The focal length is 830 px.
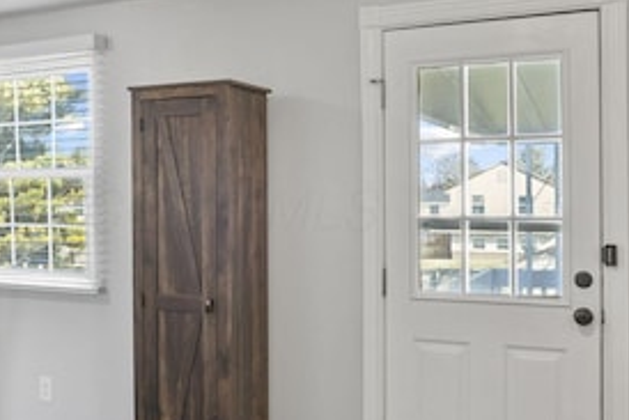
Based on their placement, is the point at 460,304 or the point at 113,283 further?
the point at 113,283

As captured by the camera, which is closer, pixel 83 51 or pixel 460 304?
pixel 460 304

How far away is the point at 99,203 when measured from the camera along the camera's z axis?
3.94 metres

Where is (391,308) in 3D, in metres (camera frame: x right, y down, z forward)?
(0.30, 0.40, 3.38)

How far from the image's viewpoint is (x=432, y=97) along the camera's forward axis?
10.8 ft

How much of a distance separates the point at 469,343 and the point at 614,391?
0.53 metres

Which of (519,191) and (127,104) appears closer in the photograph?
(519,191)

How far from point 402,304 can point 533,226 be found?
1.93ft

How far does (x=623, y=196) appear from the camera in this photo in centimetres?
305

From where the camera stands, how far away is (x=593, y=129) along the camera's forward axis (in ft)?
10.1

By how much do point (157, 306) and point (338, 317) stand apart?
2.46 feet

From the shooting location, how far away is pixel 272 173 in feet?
11.7

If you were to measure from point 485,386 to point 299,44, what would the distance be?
157 cm

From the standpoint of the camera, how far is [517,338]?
3.21 m

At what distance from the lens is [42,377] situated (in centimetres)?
411

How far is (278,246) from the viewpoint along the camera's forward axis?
3.55 metres

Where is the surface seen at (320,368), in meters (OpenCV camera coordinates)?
(0.02, 0.66, 3.49)

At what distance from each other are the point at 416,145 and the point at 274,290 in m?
0.86

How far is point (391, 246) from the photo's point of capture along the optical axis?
11.1 ft

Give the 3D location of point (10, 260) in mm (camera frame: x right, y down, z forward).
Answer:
(-1625, 270, 4280)

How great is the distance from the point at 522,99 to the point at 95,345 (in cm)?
228
